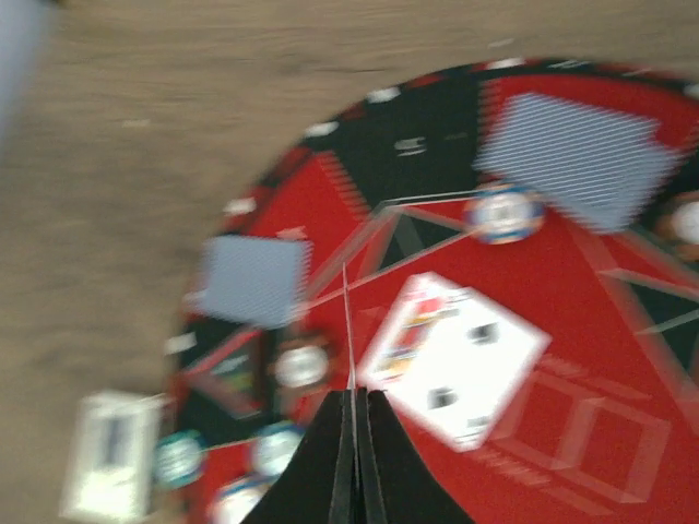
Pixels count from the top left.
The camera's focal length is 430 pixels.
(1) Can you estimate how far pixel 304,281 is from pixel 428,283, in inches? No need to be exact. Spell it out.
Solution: four inches
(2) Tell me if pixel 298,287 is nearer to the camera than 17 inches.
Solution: yes
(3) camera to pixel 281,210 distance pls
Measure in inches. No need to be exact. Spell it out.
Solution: fourteen inches
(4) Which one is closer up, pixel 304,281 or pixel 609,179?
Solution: pixel 609,179
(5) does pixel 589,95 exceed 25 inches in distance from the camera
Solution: no
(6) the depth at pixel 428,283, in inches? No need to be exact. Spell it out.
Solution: twelve inches
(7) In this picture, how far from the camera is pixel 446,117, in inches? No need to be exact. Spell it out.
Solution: thirteen inches
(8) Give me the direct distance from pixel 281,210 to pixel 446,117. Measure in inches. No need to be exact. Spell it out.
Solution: six inches
